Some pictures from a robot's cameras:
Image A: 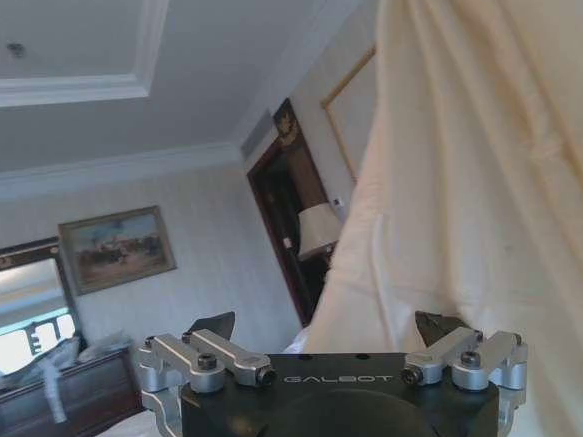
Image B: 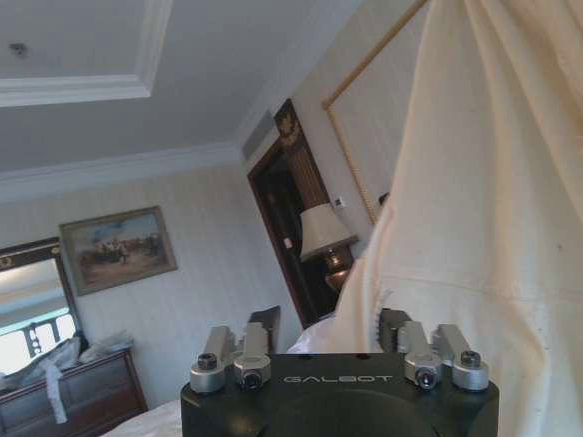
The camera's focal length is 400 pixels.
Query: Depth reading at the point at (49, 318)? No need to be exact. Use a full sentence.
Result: From where the picture was taken, the point at (49, 318) is about 3.0 meters away.
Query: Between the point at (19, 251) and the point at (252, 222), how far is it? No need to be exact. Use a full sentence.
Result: The vector from the point at (252, 222) to the point at (19, 251) has a length of 2.0 meters.
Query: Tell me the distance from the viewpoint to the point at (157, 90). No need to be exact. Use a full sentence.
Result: The camera is separated from the point at (157, 90) by 2.9 meters.
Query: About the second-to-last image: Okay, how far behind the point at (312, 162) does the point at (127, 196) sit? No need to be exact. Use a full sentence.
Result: The additional distance from the camera to the point at (127, 196), beyond the point at (312, 162), is 0.5 meters.
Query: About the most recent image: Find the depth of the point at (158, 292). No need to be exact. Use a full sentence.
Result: Along the camera's viewing axis, the point at (158, 292) is 3.4 meters out.
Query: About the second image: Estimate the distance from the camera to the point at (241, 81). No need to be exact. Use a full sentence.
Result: Measured from the camera, the point at (241, 81) is 3.2 meters away.
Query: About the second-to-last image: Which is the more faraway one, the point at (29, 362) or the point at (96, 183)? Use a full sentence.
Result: Comparing the point at (96, 183) and the point at (29, 362), the more distant object is the point at (96, 183).
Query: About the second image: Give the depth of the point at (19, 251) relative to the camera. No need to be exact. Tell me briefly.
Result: The depth of the point at (19, 251) is 3.1 meters.
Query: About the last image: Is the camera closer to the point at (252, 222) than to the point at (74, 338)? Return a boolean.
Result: False
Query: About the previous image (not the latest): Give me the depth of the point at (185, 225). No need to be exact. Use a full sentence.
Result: The range from the camera to the point at (185, 225) is 3.7 meters.
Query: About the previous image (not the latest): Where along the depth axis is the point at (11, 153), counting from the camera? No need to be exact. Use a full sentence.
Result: Relative to the camera, the point at (11, 153) sits at a depth of 2.9 meters.
